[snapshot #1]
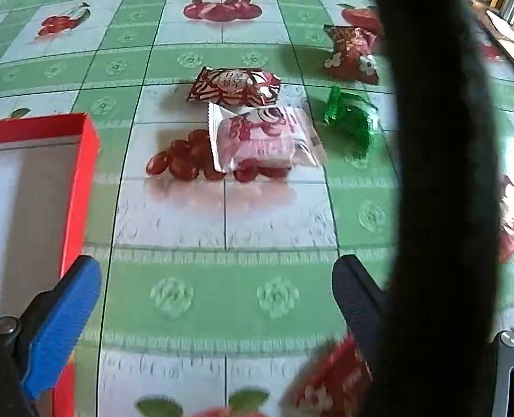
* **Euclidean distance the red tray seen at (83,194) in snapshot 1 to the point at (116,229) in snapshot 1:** 1.2 inches
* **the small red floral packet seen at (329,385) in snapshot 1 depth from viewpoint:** 5.9 inches
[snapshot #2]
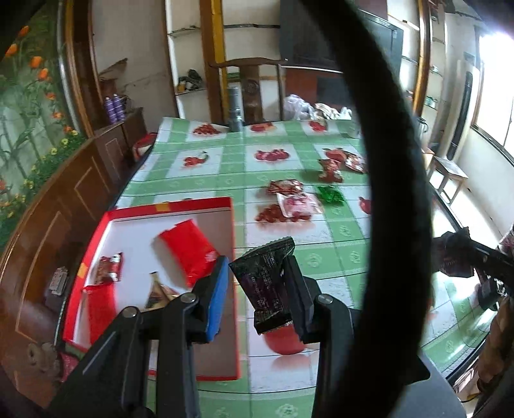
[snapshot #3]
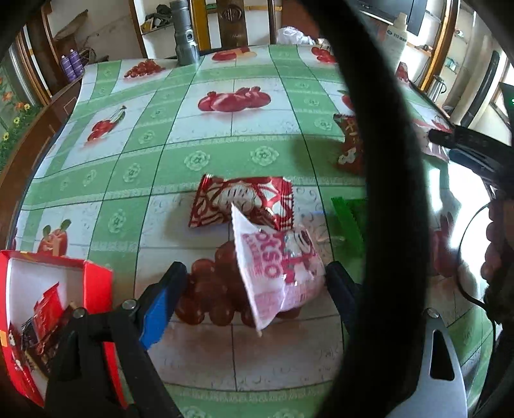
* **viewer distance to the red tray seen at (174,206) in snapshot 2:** 12.6 inches
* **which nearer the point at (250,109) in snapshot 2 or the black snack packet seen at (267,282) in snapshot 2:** The black snack packet seen at (267,282) in snapshot 2
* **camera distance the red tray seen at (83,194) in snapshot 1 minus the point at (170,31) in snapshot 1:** -4.5 inches
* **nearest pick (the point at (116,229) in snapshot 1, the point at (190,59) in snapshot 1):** The point at (116,229) in snapshot 1
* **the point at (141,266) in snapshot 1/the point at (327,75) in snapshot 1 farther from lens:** The point at (327,75) in snapshot 1
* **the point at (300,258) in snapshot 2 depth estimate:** 10.6 inches
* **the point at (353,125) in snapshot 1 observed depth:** 8.9 inches
